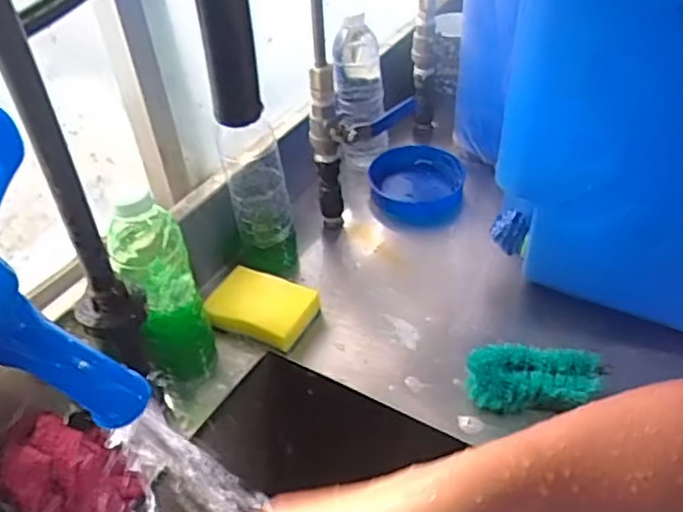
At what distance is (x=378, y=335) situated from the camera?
0.677 meters

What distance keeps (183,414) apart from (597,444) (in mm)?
388

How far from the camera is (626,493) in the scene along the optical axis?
0.369 meters

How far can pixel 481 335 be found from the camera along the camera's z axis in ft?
2.144

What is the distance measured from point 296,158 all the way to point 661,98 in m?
0.459

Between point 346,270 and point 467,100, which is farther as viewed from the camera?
point 467,100

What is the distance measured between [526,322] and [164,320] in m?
0.352

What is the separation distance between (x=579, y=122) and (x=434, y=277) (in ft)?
0.872

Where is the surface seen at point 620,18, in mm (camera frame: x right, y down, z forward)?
(208, -177, 479)

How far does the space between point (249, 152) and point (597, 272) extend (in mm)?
402

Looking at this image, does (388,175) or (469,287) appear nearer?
(469,287)

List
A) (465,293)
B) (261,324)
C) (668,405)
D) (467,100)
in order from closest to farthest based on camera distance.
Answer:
(668,405), (261,324), (465,293), (467,100)

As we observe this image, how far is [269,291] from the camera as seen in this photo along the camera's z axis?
69.0cm

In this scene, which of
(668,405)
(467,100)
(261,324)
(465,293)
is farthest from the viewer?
(467,100)

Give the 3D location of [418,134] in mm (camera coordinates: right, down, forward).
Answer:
(110, -174, 937)

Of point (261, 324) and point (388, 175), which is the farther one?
point (388, 175)

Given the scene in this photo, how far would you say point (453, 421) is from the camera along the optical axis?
593 mm

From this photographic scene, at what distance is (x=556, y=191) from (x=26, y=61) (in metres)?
0.429

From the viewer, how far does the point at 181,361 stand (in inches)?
25.21

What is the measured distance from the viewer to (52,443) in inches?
21.65

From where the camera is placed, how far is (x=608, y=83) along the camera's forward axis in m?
0.507

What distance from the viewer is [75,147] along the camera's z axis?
70.7cm

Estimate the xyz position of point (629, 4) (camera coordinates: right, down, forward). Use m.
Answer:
(0.211, -0.184, 0.471)
